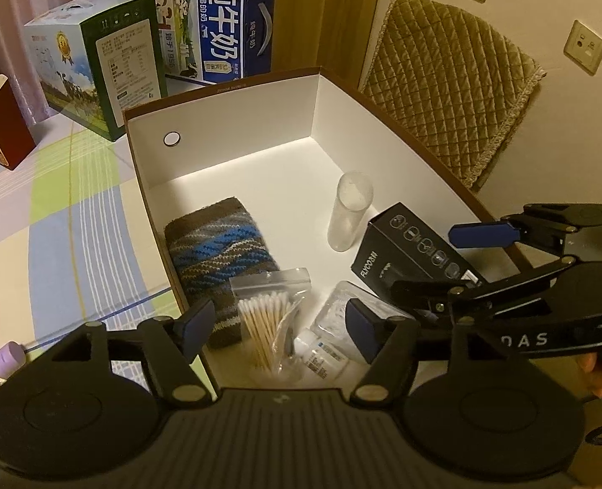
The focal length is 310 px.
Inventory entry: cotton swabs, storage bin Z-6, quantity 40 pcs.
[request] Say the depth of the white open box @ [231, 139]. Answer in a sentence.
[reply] I'd say 14.0 in.
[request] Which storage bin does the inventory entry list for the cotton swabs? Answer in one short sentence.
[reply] The cotton swabs are listed in storage bin Z-6.
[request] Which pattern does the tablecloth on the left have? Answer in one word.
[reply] Plaid
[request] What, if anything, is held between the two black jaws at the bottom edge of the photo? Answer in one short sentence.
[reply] The jaws at the bottom edge are open and hold nothing.
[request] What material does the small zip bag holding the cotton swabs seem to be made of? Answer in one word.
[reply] Plastic
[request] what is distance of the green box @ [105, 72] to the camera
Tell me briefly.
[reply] Roughly 11.9 in from the viewpoint.
